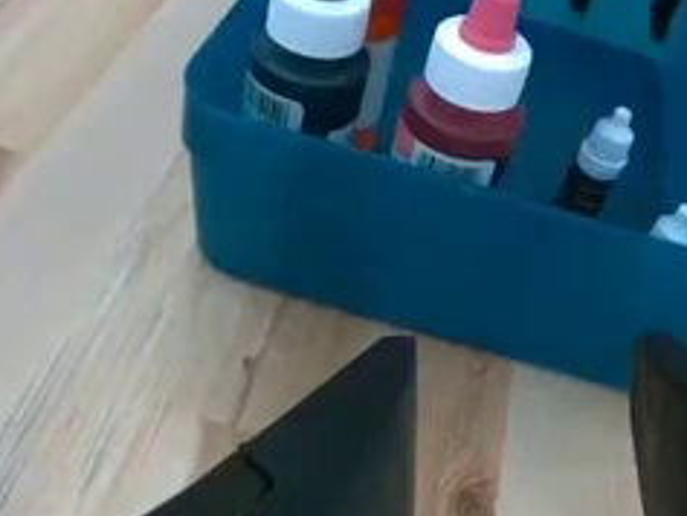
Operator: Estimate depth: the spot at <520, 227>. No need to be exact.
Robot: About 262 millimeters.
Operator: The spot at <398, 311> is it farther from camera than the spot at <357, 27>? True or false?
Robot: true
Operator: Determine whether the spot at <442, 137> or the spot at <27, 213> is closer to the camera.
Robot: Pretty sure it's the spot at <442, 137>.
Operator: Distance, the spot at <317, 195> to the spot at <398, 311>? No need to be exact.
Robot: 52 millimeters or so.
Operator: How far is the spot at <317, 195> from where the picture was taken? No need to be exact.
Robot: The depth is 272 millimeters.
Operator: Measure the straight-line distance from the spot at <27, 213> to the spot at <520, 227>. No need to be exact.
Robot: Somewhere around 161 millimeters.
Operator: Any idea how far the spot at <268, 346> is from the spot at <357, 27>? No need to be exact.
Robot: About 100 millimeters apart.
